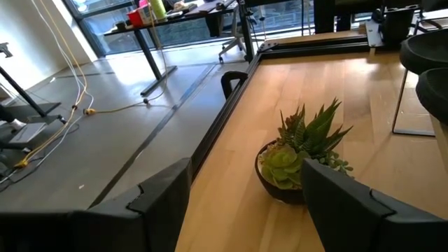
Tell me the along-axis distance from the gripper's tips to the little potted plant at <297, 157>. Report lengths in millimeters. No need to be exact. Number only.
170
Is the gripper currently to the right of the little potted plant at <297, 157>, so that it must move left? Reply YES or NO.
NO
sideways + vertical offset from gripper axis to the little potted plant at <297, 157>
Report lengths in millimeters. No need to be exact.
83 to the right / 82 down
